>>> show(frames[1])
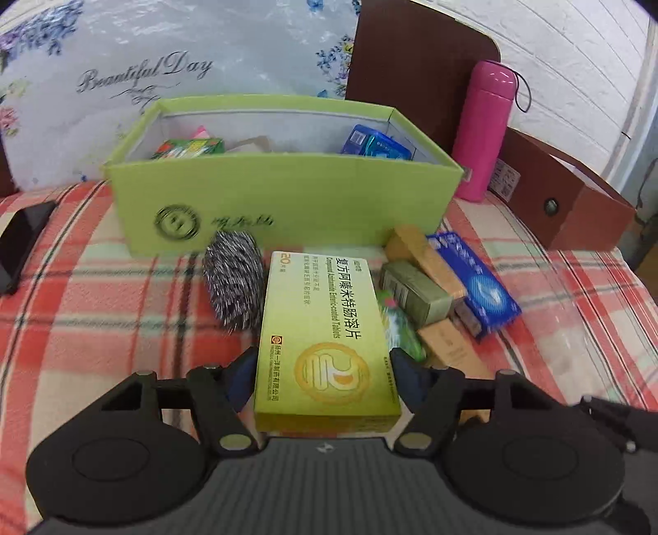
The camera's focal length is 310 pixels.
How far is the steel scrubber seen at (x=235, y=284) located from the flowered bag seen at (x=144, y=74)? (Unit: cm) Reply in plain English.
About 28.0 centimeters, straight-line.
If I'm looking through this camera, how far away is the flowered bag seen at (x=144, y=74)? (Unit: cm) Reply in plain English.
Depth: 24.2 centimeters.
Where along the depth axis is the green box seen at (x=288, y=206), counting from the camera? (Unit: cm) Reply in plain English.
Looks like 22.4 centimeters.
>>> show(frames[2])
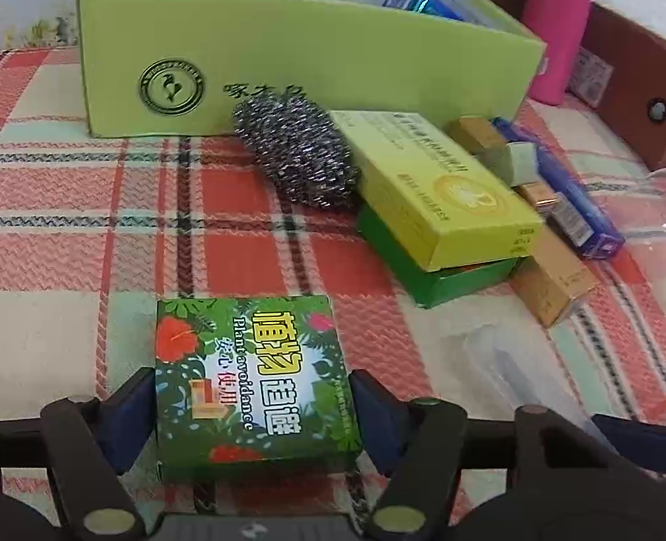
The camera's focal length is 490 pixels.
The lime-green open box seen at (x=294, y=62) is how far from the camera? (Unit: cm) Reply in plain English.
24.7 centimeters, roughly.
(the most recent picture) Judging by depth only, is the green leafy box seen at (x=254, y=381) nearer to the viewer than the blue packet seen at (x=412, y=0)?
yes
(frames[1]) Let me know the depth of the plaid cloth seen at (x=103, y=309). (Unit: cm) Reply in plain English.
Looks like 18.4 centimeters.
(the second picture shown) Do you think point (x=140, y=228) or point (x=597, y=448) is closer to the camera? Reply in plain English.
Point (x=597, y=448), it seems.
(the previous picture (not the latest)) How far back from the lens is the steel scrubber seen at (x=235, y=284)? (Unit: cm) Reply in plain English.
Approximately 18.9 centimeters.
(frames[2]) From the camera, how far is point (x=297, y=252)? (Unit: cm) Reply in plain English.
Its depth is about 22.6 centimeters.
